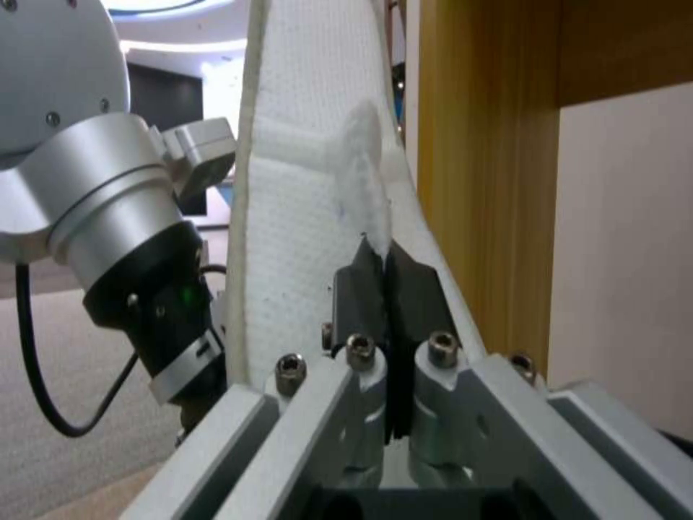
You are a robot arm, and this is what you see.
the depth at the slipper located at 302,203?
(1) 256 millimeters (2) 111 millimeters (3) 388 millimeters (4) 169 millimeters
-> 4
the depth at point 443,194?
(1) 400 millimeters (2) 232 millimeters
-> 1
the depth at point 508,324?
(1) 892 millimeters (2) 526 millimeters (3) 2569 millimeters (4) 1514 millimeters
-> 2
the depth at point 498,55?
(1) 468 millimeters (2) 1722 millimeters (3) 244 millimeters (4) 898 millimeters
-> 1
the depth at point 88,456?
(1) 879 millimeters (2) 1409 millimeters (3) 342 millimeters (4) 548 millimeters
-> 1
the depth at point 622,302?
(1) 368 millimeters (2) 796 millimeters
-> 2
